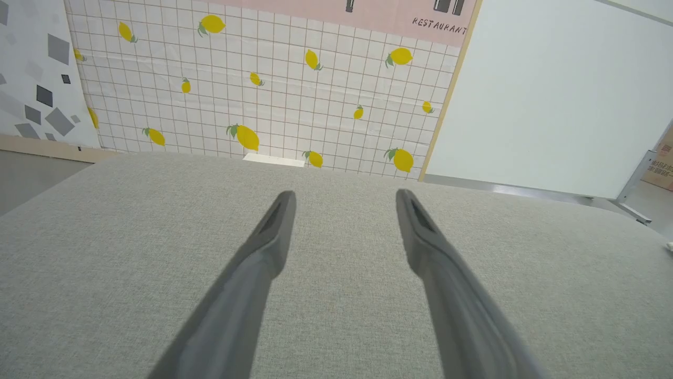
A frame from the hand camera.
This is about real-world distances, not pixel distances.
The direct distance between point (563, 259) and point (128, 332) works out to 48 cm.
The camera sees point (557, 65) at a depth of 98 cm.
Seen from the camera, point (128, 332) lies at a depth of 18 cm.
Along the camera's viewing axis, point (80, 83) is 86 cm out.
